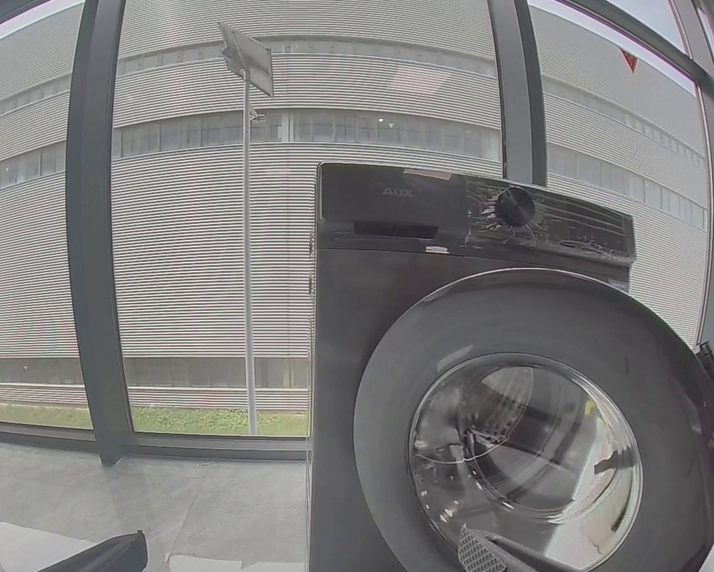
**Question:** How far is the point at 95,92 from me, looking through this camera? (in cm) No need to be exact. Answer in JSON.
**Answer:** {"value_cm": 87}

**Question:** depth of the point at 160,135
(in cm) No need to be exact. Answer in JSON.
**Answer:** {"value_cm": 102}

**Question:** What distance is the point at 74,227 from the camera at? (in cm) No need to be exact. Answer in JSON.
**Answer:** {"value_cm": 84}

